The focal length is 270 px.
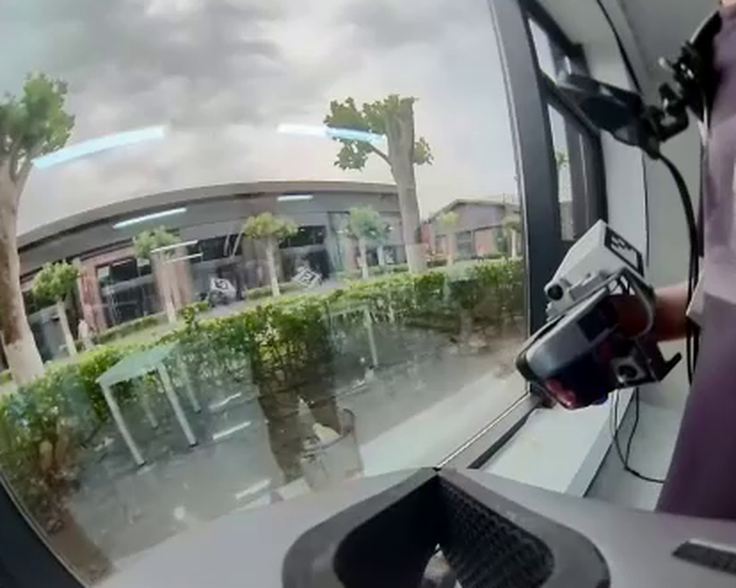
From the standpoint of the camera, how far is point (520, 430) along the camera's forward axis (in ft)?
2.42

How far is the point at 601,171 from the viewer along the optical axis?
1128 mm

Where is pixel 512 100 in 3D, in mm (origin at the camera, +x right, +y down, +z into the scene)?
(468, -723, 792)

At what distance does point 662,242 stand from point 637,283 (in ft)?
5.22

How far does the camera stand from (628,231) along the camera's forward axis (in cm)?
106.5

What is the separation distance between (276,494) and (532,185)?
121.3 centimetres

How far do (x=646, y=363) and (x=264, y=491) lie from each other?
0.77 m

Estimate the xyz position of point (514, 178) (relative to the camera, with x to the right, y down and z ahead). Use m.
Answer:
(0.494, -0.432, 0.844)

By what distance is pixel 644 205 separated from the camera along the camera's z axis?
97.3 cm

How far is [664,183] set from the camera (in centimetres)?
87.6

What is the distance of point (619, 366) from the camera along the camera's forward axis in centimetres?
16.2

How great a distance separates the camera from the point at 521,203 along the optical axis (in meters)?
0.85

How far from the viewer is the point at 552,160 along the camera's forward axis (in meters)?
0.75

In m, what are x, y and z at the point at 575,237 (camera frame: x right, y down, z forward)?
(0.921, -0.302, 1.003)

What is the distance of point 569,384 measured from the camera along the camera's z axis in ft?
0.58
